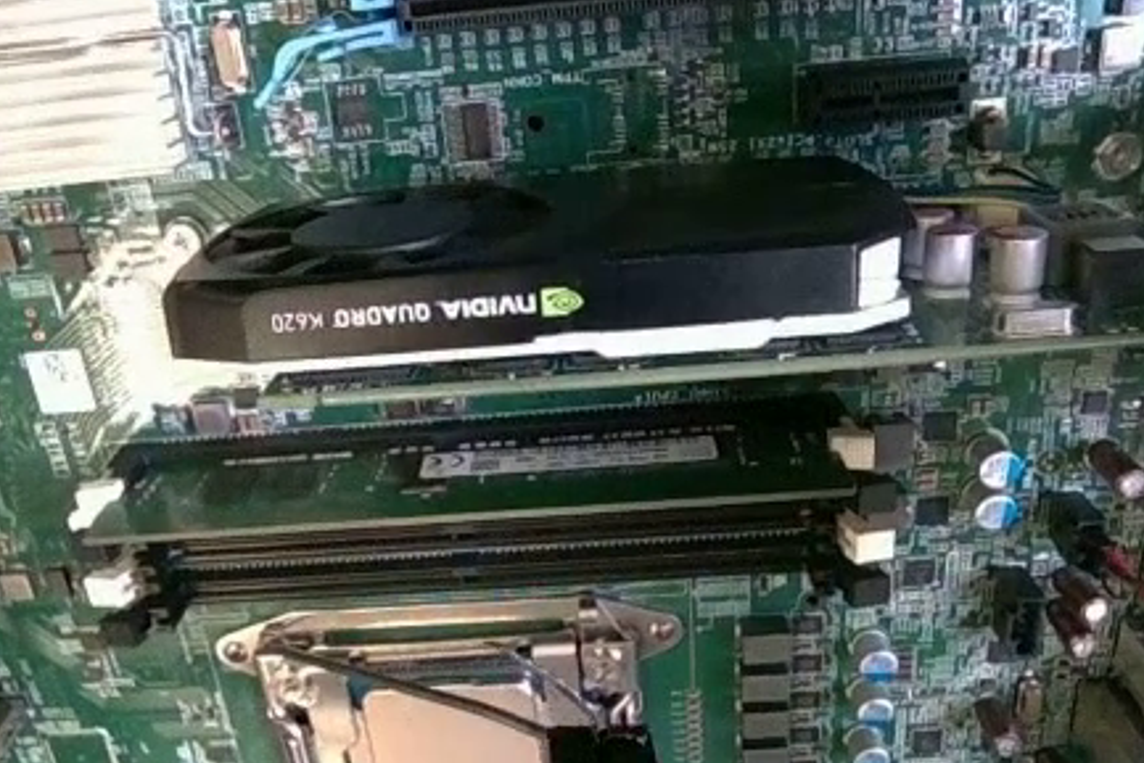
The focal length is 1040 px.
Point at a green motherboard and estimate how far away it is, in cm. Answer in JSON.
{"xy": [17, 463], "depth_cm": 21.5}
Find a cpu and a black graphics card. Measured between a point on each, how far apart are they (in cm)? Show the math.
Cpu: at (429, 759), depth ≈ 23.4 cm
Black graphics card: at (542, 275), depth ≈ 11.9 cm
Gap in the image plane ≈ 9.3 cm
Depth gap = 23.4 − 11.9 = 11.5 cm
Total distance = √(gap in the image plane² + depth gap²) = √(9.3² + 11.5²) = 14.8 cm
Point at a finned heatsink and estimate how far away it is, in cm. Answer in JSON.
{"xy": [27, 33], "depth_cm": 16.9}
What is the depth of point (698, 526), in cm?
20.8
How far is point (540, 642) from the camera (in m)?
0.222
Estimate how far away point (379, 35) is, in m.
0.160
